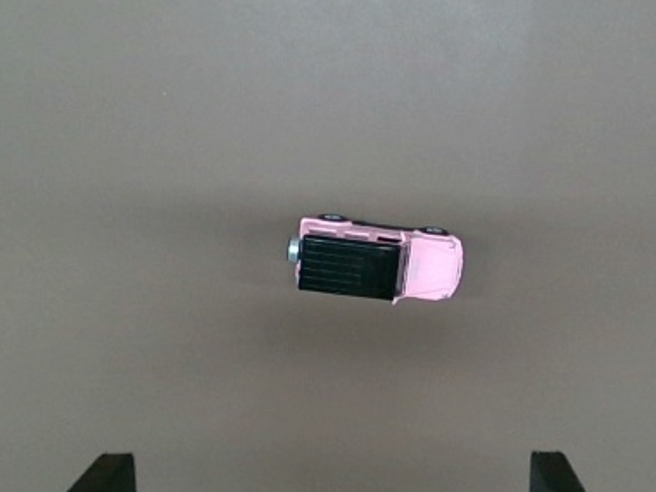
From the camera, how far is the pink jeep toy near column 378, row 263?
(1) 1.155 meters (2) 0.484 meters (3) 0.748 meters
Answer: 2
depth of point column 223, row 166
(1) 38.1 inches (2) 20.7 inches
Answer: 2
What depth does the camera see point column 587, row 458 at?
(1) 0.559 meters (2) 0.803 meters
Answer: 1
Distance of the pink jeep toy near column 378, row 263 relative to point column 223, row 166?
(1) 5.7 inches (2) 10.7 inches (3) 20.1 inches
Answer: 1
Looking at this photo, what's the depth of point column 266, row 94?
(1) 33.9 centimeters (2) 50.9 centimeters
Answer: 2
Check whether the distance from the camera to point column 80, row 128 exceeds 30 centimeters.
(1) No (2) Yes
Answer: 2
